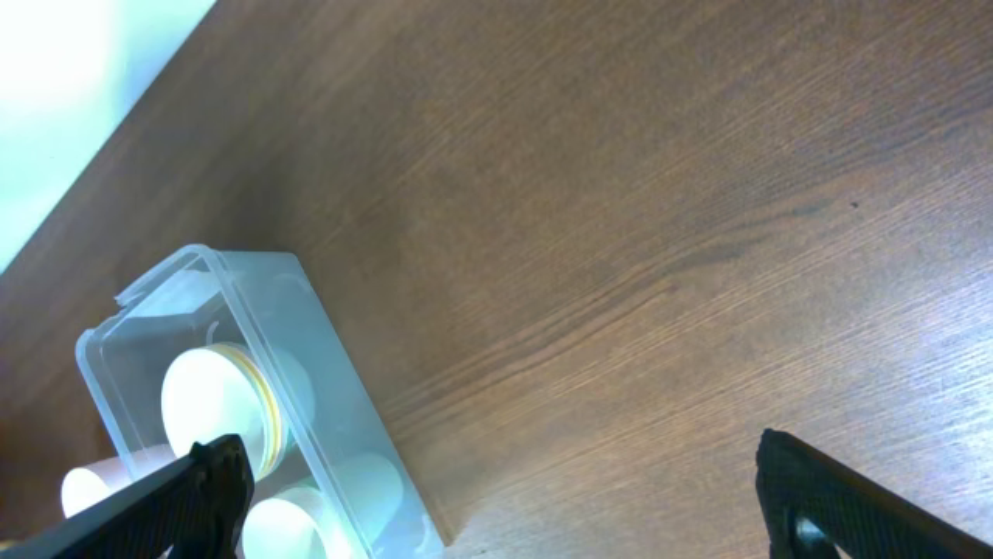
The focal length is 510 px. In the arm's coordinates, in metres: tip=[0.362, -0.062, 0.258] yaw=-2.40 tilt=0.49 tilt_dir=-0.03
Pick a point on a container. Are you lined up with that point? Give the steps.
Container: pixel (253, 294)
Spot straight below the gripper: (634, 295)
Gap right in the picture ≈ -0.266 m
Gap up in the picture ≈ -0.005 m
Picture right, in the arm's axes = (cos(yaw), sin(yaw)) = (cos(-2.40), sin(-2.40)) = (-0.737, -0.675)
Picture up, in the arm's axes = (-sin(yaw), cos(yaw)) = (0.675, -0.737)
Move = gap right × picture right + gap up × picture up = -0.266 × (-0.737, -0.675) + (-0.005) × (0.675, -0.737) = (0.193, 0.183) m
Target = tip + move = (0.362, -0.062) + (0.193, 0.183) = (0.555, 0.121) m
Distance to move = √(0.193² + 0.183²) = 0.266 m
Lined up (within 0.02 m)? 0.266 ≥ 0.02, so no
